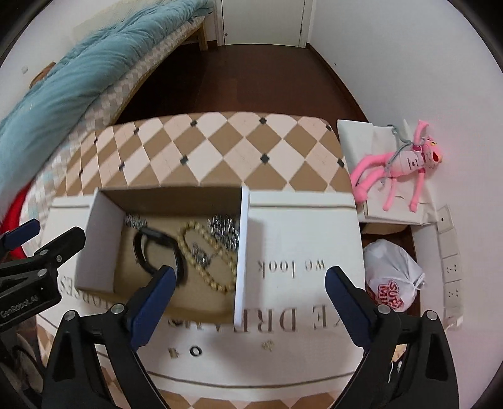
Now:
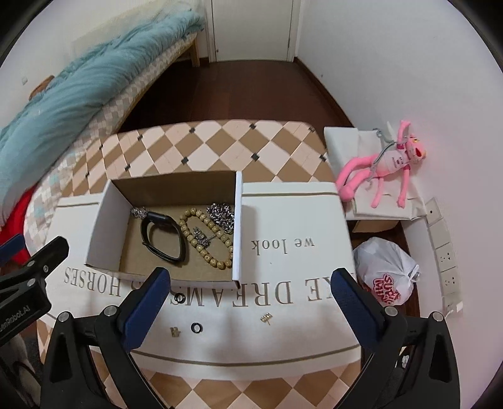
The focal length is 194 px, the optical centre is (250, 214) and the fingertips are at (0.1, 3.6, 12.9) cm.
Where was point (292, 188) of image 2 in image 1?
[305, 200]
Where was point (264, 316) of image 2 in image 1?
[266, 343]
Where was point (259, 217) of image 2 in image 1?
[267, 233]
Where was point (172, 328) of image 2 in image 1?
[170, 349]
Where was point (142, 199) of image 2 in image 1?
[136, 208]
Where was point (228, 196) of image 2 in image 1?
[232, 208]
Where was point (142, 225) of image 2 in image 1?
[135, 240]
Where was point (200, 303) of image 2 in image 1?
[199, 327]
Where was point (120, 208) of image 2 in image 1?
[111, 217]
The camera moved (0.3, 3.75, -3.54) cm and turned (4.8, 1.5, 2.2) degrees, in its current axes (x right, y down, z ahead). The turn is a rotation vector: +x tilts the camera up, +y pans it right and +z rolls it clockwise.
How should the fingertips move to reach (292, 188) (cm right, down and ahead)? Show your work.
In image 1: (305, 200)
Lens distortion: small
Without the rotation = (305, 200) rotated by (-4.8, -1.5, -2.2) degrees = (299, 214)
Parallax in y = 214 - 188 = 26 px
Pixels from centre = 214 - 214 = 0 px
Depth = (focal length × move down - pixels from centre × move ahead) / parallax = (194 × 3.75 - 0 × (-3.54)) / 26 = (727.5 - 0) / 26 = 727.5 / 26 = 28.0 cm
Right of the camera = (x - centre x) × depth / focal length = (292 - 250) × 28.0 / 194 = 6.1 cm
Down from the camera = (y - centre y) × depth / focal length = (188 - 214) × 28.0 / 194 = -3.8 cm
Offset = (right, down, depth) - fingertips = (6.1, -3.8, 28.0) - (0.1, 3.6, 12.9) = (6.0, -7.4, 15.1) cm
Between the fingers? no
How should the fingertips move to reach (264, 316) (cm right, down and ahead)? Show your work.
In image 1: (266, 343)
Lens distortion: too large to triangulate
Depth ≈ 20.3 cm
Right of the camera ≈ 1.7 cm
Down from the camera ≈ 11.9 cm
Offset = (right, down, depth) - fingertips = (1.7, 11.9, 20.3) - (0.1, 3.6, 12.9) = (1.6, 8.3, 7.4) cm
Between the fingers? no
